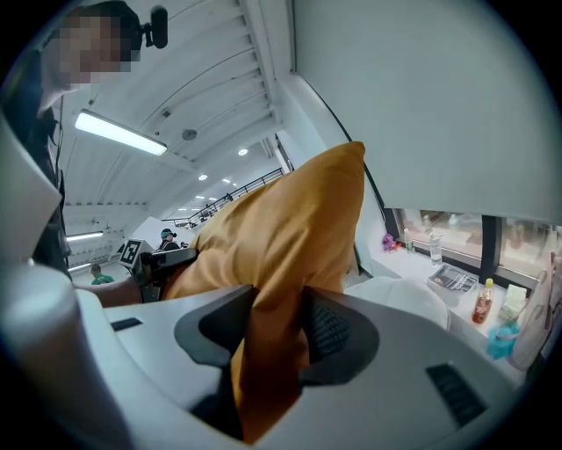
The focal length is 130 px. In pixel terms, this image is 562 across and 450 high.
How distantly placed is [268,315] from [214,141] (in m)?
2.880

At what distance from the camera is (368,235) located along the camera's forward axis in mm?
1121

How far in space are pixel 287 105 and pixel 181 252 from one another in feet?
6.537

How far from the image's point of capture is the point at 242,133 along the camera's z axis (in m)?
2.243

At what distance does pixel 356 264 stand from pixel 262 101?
281.9cm

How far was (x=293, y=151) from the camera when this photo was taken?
2.589m

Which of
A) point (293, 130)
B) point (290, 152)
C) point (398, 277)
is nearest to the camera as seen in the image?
point (398, 277)

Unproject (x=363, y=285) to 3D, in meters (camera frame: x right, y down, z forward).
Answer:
(0.634, 0.483, 0.849)

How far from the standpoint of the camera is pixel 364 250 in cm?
125.3

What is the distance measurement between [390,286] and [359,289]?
249 mm

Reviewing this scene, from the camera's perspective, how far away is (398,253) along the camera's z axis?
0.918 meters

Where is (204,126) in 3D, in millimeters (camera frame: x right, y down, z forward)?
(-1178, -1496, 1653)

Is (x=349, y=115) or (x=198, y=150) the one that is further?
(x=198, y=150)

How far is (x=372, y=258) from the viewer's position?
1.110 meters

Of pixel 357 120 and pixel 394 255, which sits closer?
pixel 357 120

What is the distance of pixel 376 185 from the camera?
1035 mm

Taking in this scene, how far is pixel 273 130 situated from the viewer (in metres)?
2.262
